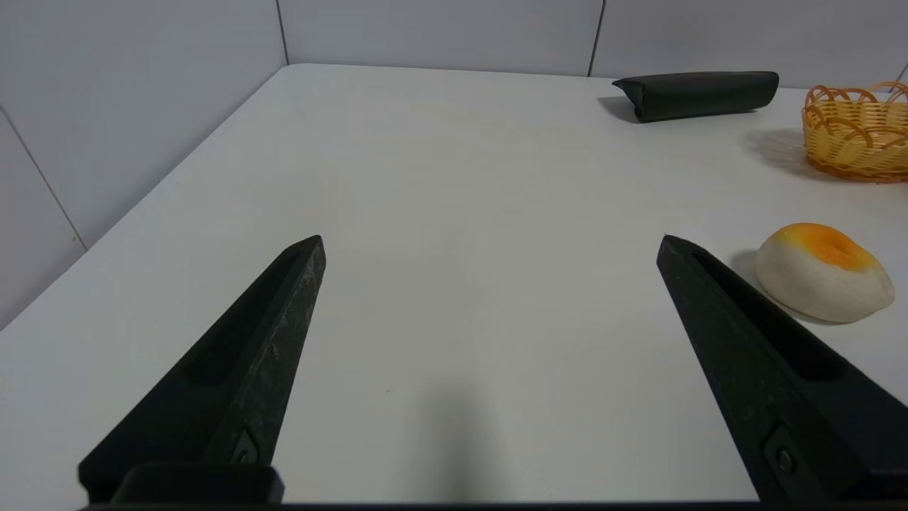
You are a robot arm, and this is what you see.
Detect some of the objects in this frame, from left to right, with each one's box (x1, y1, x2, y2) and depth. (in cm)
- black pouch: [613, 71, 779, 122]; 46.9 cm
- white bread bun: [756, 223, 895, 323]; 25.5 cm
- yellow wicker basket: [802, 82, 908, 182]; 38.2 cm

